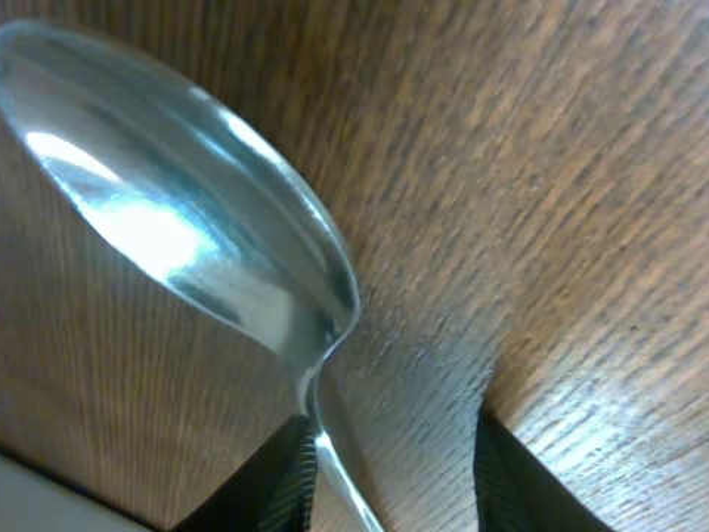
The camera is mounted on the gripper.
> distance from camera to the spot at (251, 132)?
7.4 centimetres
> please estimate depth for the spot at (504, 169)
6.4 centimetres
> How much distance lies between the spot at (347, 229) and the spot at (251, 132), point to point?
2.1 centimetres
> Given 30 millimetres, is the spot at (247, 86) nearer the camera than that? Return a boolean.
False
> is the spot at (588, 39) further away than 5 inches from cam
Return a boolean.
False
